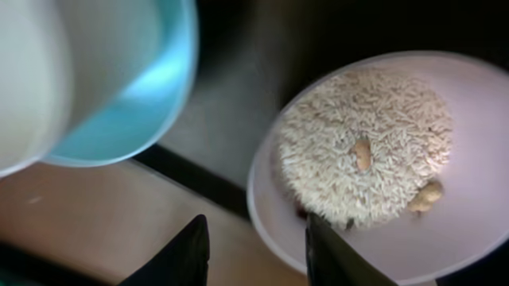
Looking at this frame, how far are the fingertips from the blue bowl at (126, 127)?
85 mm
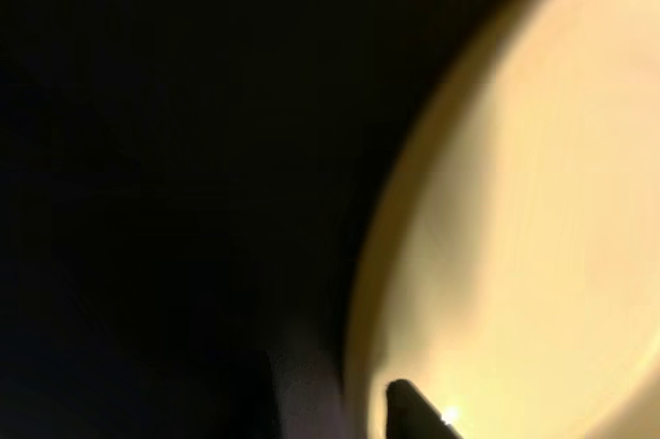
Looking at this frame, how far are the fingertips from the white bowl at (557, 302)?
81 mm
